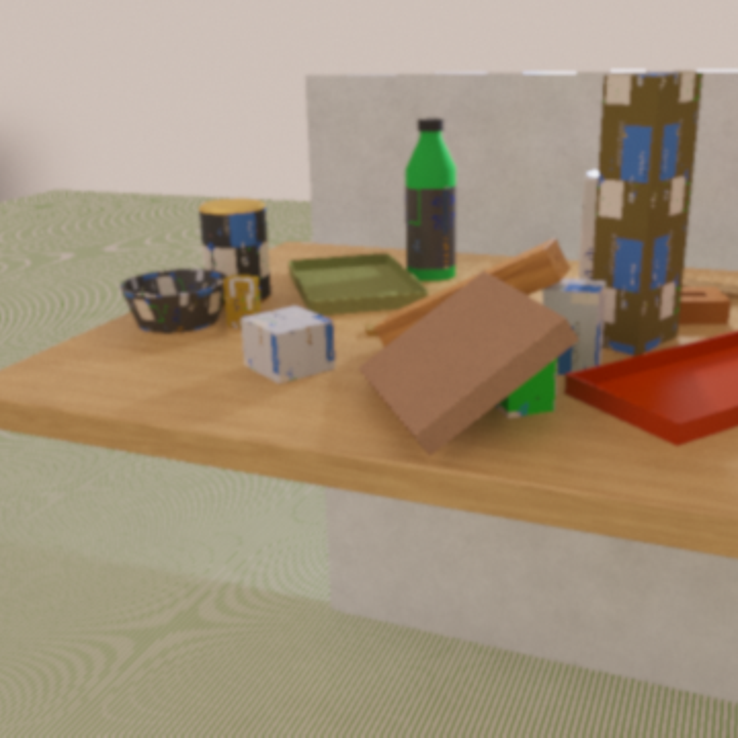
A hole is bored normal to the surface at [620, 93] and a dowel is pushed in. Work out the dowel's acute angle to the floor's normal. About 90°.
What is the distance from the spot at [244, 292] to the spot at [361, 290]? About 18 centimeters.
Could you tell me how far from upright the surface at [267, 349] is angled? About 0°.
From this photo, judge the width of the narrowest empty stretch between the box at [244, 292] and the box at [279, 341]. About 9 centimeters.
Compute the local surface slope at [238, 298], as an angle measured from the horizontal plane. About 90°.
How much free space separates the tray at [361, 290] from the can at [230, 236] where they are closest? About 3 centimeters.
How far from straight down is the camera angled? About 70°.
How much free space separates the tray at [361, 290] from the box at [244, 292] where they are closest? About 6 centimeters.
